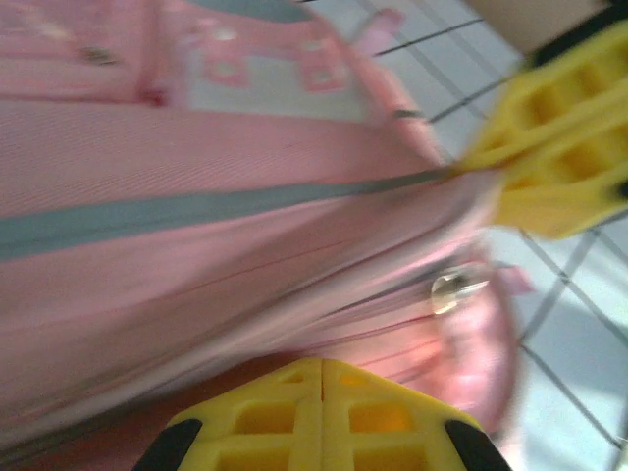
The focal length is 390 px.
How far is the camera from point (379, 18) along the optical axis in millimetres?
475

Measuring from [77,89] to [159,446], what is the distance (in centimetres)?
18.2

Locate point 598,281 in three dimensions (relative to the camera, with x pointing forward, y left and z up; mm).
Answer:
(379, -282, -43)

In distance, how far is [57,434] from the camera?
8.5cm

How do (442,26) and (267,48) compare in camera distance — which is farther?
(442,26)

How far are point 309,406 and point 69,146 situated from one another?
0.136 m

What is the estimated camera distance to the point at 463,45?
0.517 meters

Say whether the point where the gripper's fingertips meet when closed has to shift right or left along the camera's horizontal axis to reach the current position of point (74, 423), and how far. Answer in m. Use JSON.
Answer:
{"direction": "left", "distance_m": 0.055}

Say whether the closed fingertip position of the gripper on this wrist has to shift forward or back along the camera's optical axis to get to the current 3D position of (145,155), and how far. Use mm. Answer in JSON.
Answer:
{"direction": "forward", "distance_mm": 62}

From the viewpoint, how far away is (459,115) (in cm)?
43.4

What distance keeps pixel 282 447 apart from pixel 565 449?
31.2cm

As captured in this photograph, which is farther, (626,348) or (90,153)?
(626,348)

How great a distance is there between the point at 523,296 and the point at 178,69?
31.9 cm

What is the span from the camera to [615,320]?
0.361m

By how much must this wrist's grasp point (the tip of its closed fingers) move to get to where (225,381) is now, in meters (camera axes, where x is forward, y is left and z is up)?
(0.001, 0.023, -0.001)

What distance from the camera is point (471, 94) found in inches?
18.22

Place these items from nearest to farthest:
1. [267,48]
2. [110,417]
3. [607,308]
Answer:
[110,417] → [267,48] → [607,308]

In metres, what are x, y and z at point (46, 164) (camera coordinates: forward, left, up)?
(0.138, 0.095, 0.026)

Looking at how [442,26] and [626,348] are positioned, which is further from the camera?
[442,26]

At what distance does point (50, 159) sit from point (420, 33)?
481 millimetres

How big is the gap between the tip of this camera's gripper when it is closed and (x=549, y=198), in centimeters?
8.0

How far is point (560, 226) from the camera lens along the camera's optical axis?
4.57 inches

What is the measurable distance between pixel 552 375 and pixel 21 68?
396 millimetres

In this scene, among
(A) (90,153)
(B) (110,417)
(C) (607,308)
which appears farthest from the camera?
(C) (607,308)

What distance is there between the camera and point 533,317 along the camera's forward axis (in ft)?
1.074

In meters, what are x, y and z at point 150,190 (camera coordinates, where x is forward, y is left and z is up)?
(0.144, 0.060, 0.017)

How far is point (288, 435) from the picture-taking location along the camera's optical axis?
2.39 inches
